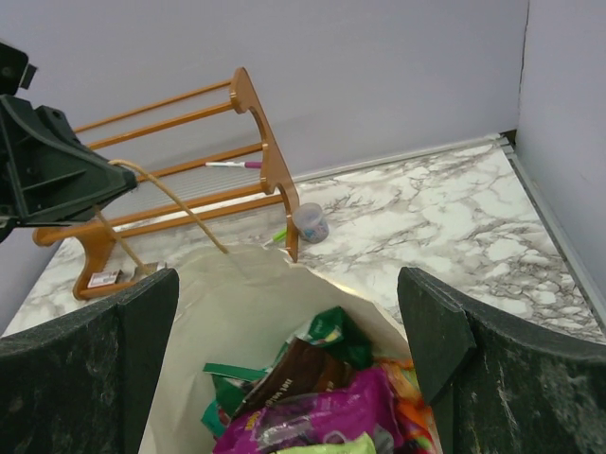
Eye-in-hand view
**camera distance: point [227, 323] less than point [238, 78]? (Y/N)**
Y

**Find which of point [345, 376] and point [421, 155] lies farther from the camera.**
Point [421, 155], I'd say.

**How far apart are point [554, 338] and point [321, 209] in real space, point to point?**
~63.3 cm

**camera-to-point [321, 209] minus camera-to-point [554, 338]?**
By about 63.0 cm.

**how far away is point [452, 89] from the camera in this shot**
About 72.2 cm from the camera.

